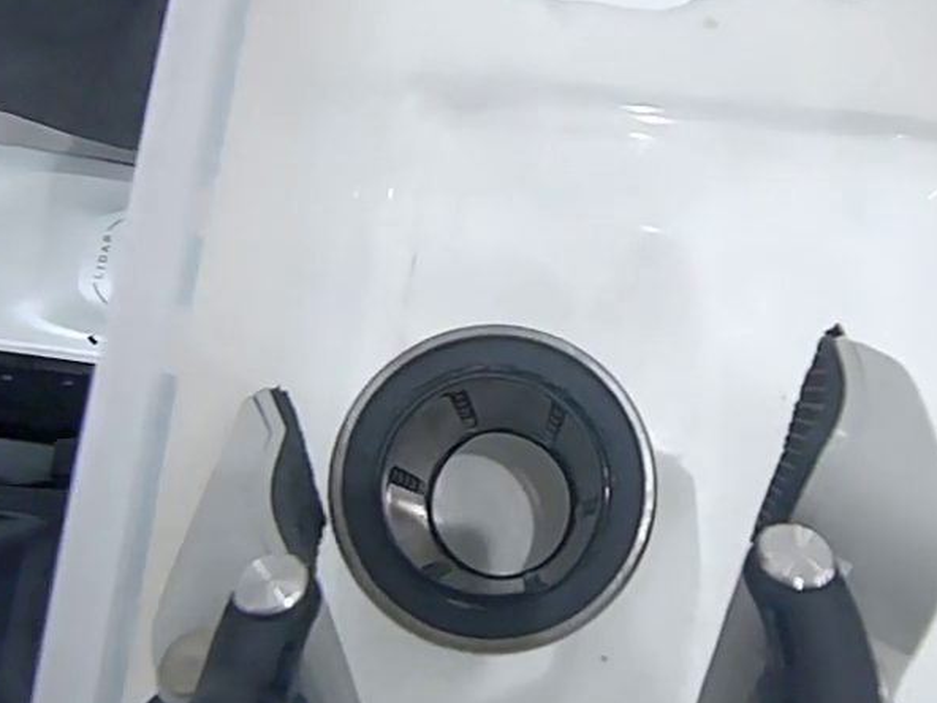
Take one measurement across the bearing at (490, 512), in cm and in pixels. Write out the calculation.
Physical size ≈ 5.1 cm
Endpoints: (490, 326), (490, 653)
Apparent size = 653 - 326 = 327 px
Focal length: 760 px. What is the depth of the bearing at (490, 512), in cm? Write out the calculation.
Depth = focal length × physical size / apparent size = 760 × 5.1 / 327 = 11.9 cm
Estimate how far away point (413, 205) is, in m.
0.200
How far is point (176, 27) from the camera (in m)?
0.103
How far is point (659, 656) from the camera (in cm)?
18.2
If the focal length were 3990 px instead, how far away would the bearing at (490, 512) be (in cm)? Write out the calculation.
Depth = focal length × physical size / apparent size = 3990 × 5.1 / 327 = 62.2 cm
